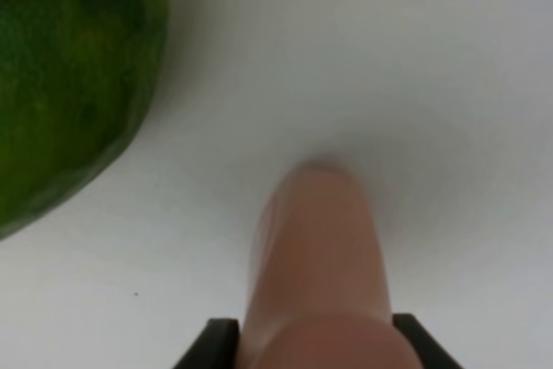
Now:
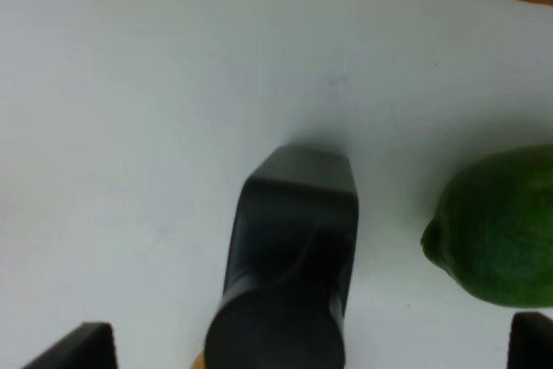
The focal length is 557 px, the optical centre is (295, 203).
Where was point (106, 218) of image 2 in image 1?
out of view
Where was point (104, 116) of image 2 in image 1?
out of view
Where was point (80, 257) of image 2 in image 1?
out of view
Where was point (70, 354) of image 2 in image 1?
on the gripper
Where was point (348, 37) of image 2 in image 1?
out of view
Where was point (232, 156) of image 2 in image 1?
out of view
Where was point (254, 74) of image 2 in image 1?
out of view
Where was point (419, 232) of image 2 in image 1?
out of view
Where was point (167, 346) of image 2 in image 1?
out of view
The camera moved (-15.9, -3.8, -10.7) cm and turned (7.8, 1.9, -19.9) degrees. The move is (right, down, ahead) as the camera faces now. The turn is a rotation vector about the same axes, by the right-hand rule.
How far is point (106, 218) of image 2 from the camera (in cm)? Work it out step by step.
Same point in image 1: out of view, so can't triangulate
Depth by eye ~ 26.1 cm
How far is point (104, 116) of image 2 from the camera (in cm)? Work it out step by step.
Same point in image 1: out of view, so can't triangulate
Depth by eye ~ 25.1 cm
